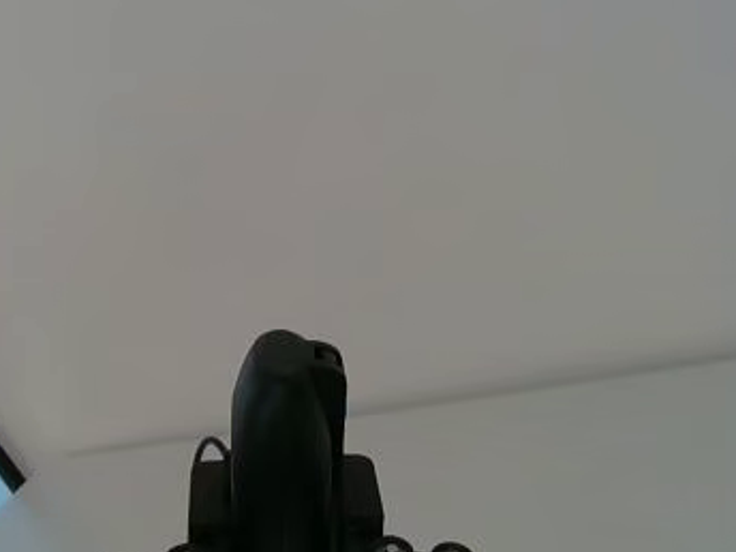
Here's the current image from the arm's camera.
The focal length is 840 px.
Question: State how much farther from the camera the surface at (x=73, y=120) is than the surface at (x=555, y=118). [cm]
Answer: I'd say 9.8 cm.

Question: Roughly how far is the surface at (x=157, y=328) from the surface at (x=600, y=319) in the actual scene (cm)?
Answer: About 35.7 cm.

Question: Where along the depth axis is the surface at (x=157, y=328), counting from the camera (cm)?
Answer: 71.0 cm, roughly.

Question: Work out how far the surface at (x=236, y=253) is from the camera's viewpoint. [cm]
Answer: 64.2 cm from the camera.

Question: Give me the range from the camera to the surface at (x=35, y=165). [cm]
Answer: It's 65.3 cm away.

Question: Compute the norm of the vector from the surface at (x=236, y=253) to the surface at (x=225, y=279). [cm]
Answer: It's about 2.8 cm.

